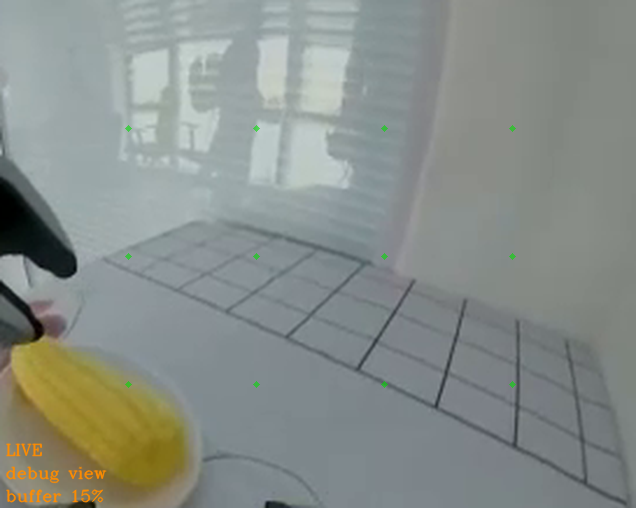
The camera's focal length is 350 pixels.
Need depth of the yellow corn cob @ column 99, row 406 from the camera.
14.0 cm
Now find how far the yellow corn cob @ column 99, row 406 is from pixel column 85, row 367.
3.7 cm
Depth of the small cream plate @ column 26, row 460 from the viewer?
12.7 cm
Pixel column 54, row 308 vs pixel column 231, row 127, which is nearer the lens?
Pixel column 54, row 308
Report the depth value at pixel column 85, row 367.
16.4 cm
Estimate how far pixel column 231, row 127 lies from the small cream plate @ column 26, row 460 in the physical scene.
50.9 cm
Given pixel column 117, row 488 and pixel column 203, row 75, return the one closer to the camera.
Pixel column 117, row 488
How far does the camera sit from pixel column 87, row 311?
29.2 cm
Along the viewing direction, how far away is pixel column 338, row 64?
45.1 cm
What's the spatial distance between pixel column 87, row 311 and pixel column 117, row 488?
21.4 cm
